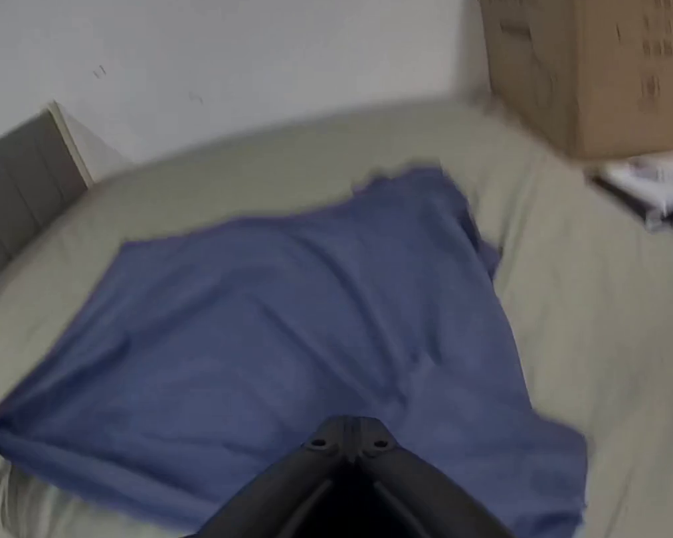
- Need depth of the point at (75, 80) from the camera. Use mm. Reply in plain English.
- 1062 millimeters, roughly.
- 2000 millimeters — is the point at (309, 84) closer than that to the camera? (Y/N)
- Y.
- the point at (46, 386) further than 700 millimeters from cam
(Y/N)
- N.
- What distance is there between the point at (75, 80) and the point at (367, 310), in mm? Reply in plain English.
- My estimate is 1411 millimeters.
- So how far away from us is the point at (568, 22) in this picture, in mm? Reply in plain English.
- Depth: 426 millimeters.
